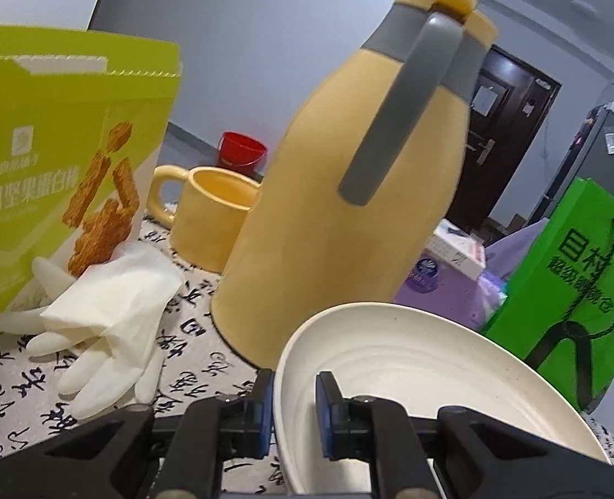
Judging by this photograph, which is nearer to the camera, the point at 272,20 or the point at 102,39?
the point at 102,39

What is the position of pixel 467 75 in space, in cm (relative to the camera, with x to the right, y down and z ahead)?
(11.2, -12.4, 25.9)

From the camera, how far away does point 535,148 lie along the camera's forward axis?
4.061 m

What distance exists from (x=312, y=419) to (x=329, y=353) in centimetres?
4.3

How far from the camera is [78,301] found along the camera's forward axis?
25.0 centimetres

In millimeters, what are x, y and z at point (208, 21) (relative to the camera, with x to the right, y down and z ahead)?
(-749, -1787, 2812)

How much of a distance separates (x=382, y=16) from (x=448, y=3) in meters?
2.542

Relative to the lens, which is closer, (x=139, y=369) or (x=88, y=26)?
(x=139, y=369)

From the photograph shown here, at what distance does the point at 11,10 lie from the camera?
4.886 feet

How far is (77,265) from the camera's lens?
0.948ft

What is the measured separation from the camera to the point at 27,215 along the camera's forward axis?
0.704 feet

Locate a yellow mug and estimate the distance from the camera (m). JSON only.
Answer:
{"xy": [211, 217], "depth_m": 0.391}

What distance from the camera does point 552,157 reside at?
3986 mm

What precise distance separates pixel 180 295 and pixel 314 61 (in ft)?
8.493

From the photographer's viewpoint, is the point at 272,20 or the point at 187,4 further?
the point at 187,4

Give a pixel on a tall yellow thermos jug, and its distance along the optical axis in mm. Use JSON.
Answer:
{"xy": [355, 170], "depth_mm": 236}

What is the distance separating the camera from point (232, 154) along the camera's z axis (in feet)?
9.258

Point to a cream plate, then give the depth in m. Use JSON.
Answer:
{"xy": [410, 369], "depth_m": 0.210}

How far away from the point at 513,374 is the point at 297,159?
198 mm

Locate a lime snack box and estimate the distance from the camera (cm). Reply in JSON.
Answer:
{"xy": [45, 170], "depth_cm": 21.4}

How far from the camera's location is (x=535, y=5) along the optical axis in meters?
3.389
